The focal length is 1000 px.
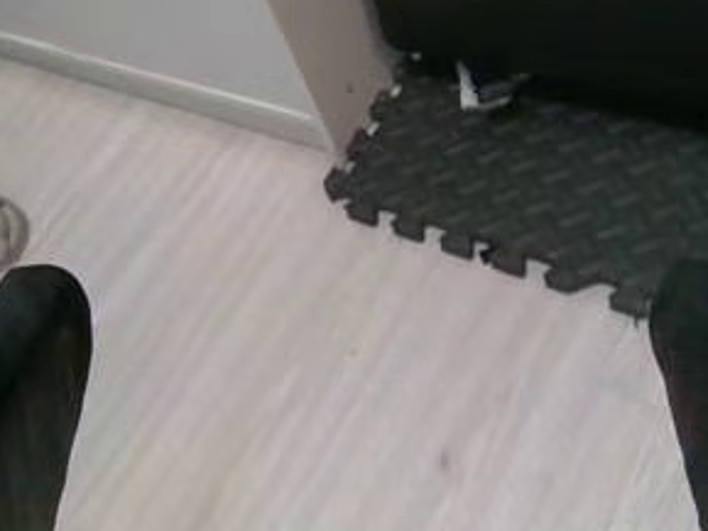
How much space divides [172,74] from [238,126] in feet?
0.289

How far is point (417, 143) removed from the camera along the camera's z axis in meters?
0.965

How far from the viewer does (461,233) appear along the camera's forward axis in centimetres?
91.4

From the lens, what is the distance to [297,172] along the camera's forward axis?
100.0 centimetres

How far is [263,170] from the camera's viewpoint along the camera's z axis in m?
1.012

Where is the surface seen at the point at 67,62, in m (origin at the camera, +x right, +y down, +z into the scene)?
(-0.321, -0.227, 1.088)

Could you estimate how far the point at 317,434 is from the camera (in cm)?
87.2

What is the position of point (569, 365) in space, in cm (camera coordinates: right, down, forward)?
(17.7, 8.2, 84.9)

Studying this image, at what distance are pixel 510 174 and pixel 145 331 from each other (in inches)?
14.74

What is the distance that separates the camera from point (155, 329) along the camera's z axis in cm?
95.4

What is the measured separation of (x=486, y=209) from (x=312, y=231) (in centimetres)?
16.8

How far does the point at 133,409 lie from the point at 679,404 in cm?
86.2

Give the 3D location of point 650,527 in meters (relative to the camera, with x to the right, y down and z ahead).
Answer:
(0.220, 0.194, 0.776)

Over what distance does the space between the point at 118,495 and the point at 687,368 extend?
847 millimetres

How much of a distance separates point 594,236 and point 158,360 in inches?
16.25

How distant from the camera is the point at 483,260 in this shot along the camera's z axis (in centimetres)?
91.0

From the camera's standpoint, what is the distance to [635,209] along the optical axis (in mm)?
886

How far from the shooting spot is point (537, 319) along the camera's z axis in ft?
2.869
